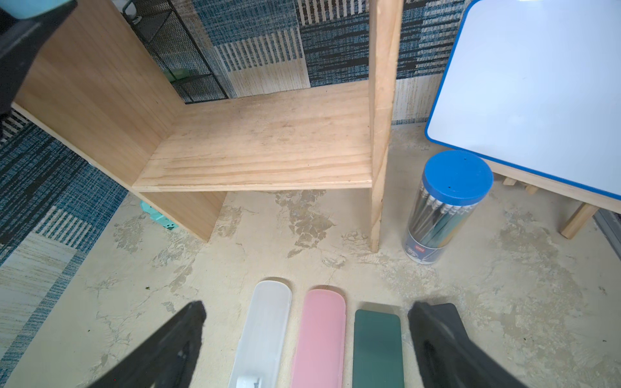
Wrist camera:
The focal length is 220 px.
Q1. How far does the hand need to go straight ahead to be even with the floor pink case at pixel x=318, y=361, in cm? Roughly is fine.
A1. approx. 14 cm

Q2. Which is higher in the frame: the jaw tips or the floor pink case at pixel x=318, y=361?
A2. the jaw tips

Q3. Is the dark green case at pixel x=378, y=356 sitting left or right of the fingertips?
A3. right

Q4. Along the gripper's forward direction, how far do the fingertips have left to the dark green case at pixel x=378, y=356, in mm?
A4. approx. 128 mm

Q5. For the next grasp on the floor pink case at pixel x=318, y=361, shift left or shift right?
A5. right

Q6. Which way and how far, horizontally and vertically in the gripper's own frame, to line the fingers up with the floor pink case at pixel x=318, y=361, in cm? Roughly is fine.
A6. 2 cm to the right and 30 cm down

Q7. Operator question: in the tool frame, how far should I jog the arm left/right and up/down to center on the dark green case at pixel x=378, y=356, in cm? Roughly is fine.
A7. 11 cm to the right and 26 cm down

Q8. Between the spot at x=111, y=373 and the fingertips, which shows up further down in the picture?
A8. the spot at x=111, y=373

